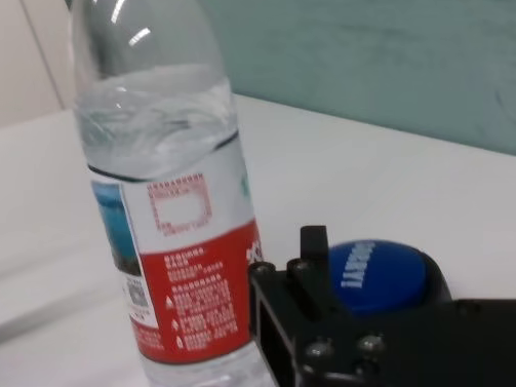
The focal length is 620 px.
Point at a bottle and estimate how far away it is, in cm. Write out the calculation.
Location: (155, 114)
Edge pixels: (87, 157), (237, 125)
Size in the image = sqrt((237 - 87)^2 + (157 - 125)^2) = 153 px
True size: about 6.0 cm
Distance from the camera = focal length * true size / size in the image = 620 * 6.0 / 153 = 24.3 cm
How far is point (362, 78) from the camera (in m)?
0.63
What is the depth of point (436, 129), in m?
0.57
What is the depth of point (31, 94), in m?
1.09
